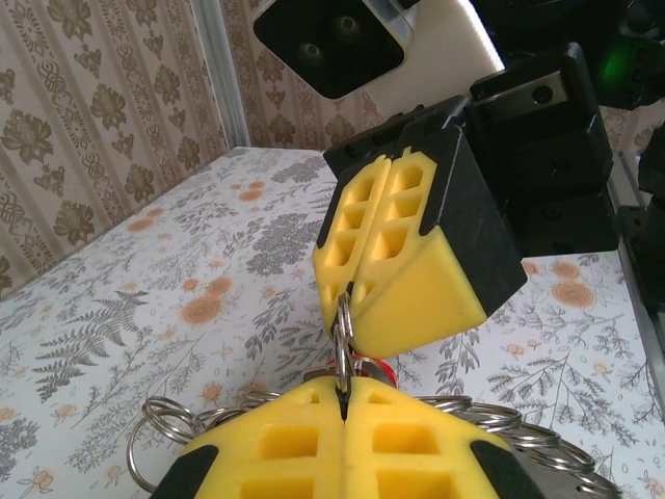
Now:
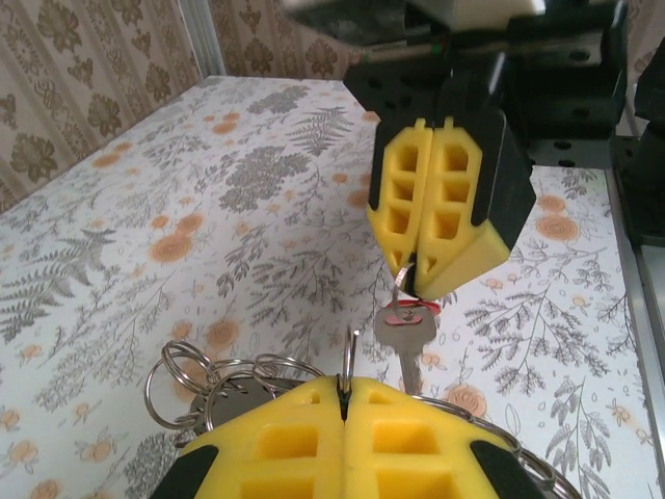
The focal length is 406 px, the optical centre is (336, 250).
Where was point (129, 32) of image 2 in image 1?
[167, 110]
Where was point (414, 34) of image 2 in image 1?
moved
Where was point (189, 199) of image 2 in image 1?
[218, 262]
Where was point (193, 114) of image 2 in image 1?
[221, 182]
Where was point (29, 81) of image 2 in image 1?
[78, 154]
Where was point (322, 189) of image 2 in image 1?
hidden
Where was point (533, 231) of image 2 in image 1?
[550, 297]
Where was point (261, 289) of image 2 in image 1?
[288, 352]
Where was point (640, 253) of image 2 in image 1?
[657, 320]
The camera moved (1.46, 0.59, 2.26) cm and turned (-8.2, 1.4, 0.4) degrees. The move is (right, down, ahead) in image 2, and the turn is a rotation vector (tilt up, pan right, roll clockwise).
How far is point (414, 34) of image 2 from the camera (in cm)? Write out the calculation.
In image 1: it moved, so can't triangulate
Estimated depth ~ 14.9 cm
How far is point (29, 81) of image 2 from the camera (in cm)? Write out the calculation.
In image 1: (78, 154)
Lens distortion: small
Corrected for the turn = (78, 154) rotated by (8.2, -1.4, -0.4) degrees = (51, 90)
Disparity in x = 51 - 29 = 22 px
Pixels from centre = 51 - 336 = -285 px
Depth = (focal length * move right - pixels from centre * move ahead) / disparity = (406 * 1.46 - (-285) * 2.26) / 22 = (592.76 - (-644.1)) / 22 = 1236.86 / 22 = 56.2 cm
